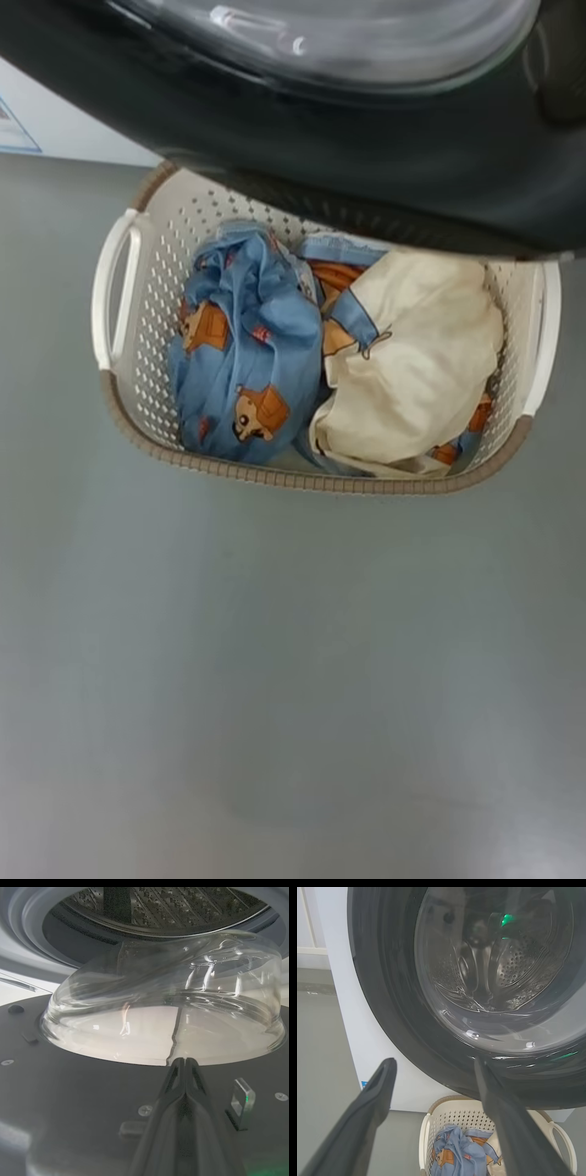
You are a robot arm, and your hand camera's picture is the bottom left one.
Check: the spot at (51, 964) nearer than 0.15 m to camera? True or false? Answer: False.
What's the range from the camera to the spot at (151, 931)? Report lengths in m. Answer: 0.371
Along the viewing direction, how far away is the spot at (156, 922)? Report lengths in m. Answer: 0.377
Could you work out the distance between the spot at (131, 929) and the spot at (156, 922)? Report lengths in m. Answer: 0.056
